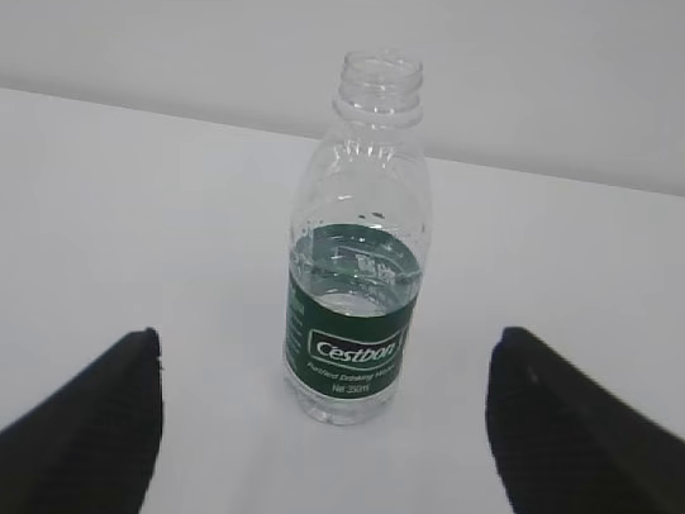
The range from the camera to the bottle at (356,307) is 24.8 centimeters.
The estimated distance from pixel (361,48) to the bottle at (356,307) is 30.1 centimeters.
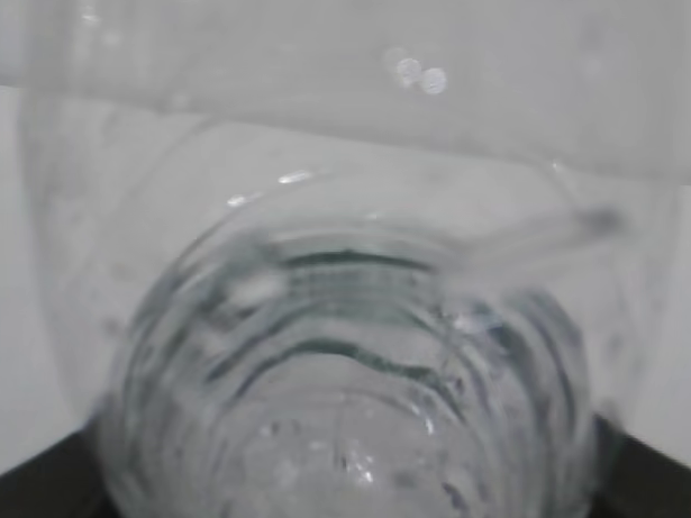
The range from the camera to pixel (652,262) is 30.5 centimeters.
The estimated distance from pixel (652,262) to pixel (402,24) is 22.6 centimeters.
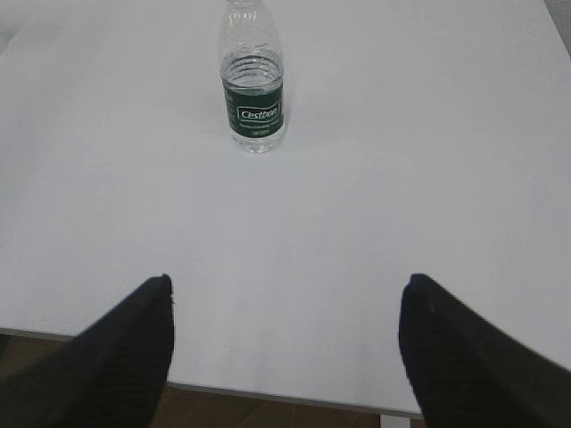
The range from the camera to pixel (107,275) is 37.6 centimeters.
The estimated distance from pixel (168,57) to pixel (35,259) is 30.3 centimeters.
